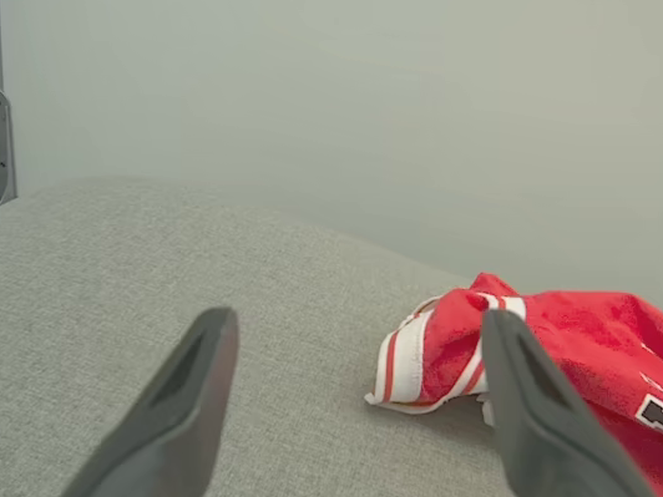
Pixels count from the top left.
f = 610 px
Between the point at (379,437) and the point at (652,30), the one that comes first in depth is the point at (379,437).
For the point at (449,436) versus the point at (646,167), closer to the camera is the point at (449,436).
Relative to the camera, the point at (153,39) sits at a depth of 67.4 cm.
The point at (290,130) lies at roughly 67.4 cm from the camera.
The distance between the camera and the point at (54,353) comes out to 29.0 cm.
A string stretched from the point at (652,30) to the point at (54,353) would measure 53.7 cm.
